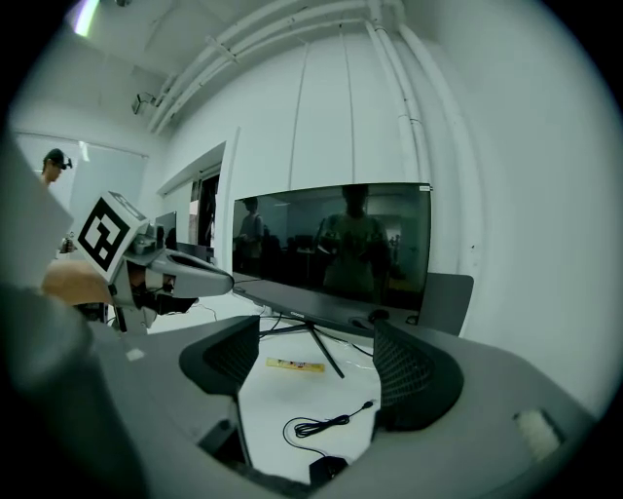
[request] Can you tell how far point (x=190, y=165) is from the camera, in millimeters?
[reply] Its depth is about 1112 mm.
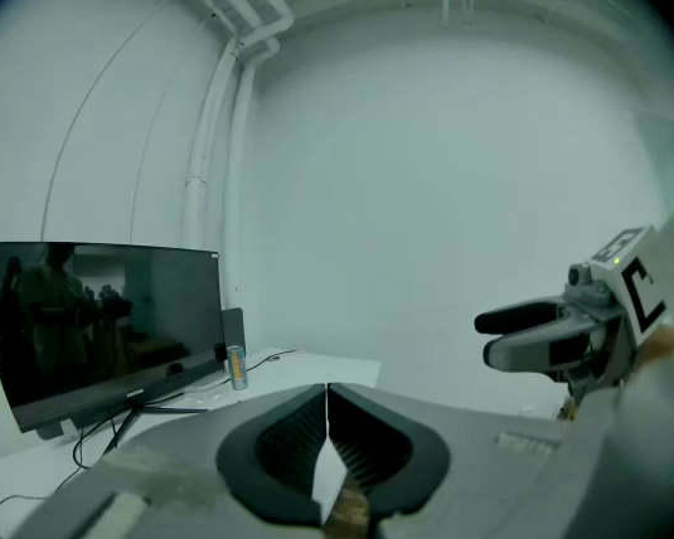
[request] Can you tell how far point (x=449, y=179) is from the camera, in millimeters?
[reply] Its depth is about 720 mm.
